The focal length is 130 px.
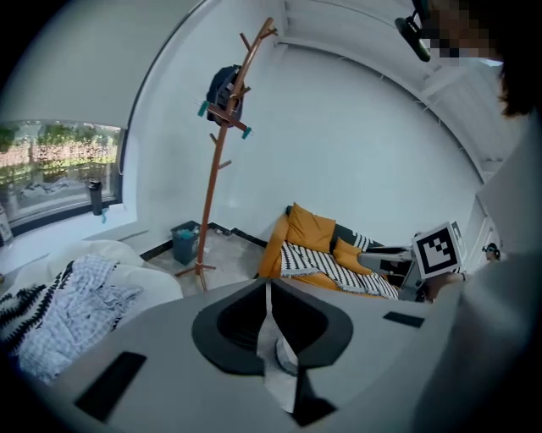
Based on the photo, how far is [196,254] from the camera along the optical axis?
102.9 centimetres

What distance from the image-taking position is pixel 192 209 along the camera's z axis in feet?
3.656

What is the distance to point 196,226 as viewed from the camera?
1005mm

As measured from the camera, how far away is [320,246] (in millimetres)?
1139

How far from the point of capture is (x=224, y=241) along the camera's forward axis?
57.18 inches

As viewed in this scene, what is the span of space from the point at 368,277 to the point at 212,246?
1.591 meters

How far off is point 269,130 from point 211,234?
1374 mm

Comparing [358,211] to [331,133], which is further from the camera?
[358,211]

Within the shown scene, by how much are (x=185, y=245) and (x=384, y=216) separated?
203.3cm

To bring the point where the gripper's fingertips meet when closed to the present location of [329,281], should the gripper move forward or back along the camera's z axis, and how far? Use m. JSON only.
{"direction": "forward", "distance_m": 0.710}

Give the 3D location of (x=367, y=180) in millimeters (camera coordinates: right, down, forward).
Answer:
(1078, -398, 1162)

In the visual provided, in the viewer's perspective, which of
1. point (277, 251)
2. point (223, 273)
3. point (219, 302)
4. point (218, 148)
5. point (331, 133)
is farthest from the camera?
point (331, 133)

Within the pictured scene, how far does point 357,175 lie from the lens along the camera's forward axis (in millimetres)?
1174

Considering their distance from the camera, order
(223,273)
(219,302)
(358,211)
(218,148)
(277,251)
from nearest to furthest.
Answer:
(219,302)
(218,148)
(277,251)
(223,273)
(358,211)

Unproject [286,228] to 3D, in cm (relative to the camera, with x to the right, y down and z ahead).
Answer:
(15.4, 9.8, 104.9)

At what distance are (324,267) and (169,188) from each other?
1.312 meters

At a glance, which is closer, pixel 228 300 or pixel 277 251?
pixel 228 300

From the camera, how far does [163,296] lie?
36.0cm

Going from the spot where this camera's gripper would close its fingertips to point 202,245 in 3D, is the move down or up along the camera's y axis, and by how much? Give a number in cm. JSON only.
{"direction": "down", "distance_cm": 11.4}

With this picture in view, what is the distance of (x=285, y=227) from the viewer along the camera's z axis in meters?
1.044

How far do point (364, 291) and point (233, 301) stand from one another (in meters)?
1.193

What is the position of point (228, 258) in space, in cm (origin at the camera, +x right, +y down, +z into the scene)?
(-39.6, 41.4, 120.9)

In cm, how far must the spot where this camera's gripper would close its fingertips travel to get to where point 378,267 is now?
21.3

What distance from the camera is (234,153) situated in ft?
4.486

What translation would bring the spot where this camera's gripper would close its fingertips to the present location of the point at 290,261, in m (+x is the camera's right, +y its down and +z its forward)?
(0.149, 0.268, 0.768)

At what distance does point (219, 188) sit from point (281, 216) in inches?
30.39

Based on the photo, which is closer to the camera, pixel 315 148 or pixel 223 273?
pixel 223 273
